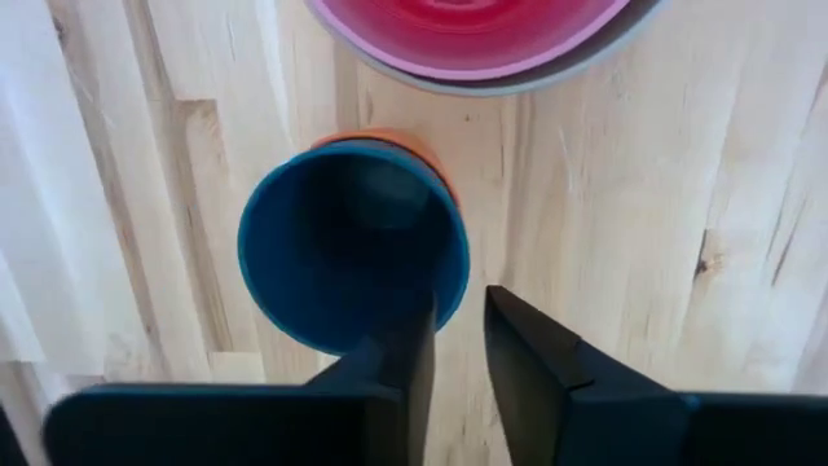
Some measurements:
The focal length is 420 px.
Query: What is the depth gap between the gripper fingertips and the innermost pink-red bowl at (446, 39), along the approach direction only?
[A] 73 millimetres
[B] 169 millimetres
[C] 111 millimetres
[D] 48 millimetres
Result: [C]
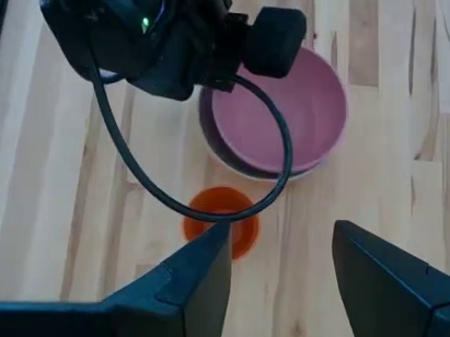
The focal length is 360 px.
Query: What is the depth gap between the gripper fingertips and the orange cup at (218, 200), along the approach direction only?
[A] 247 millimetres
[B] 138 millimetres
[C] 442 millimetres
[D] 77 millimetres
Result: [A]
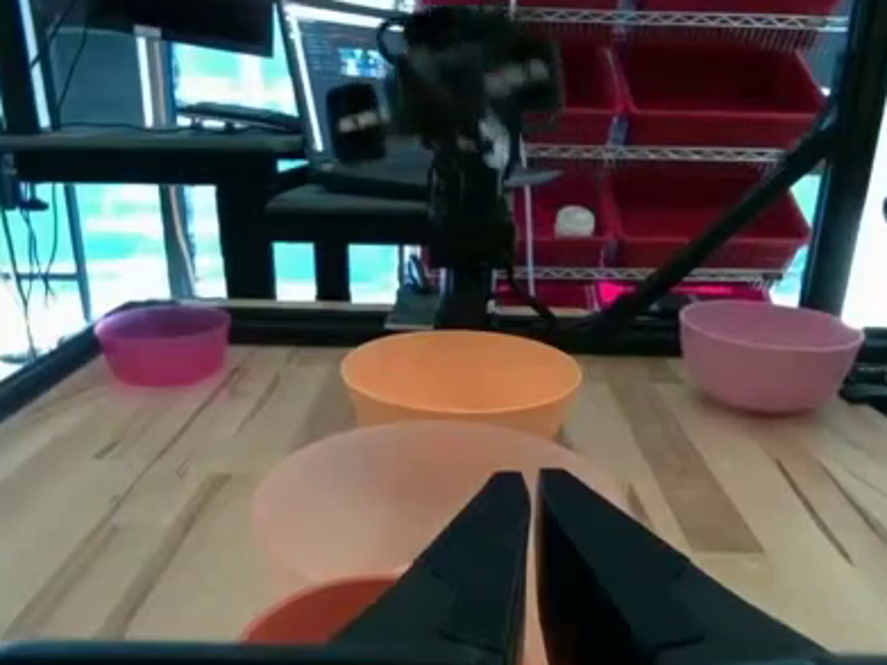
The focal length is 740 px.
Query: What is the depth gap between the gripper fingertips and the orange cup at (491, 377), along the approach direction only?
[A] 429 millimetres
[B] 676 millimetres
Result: [A]
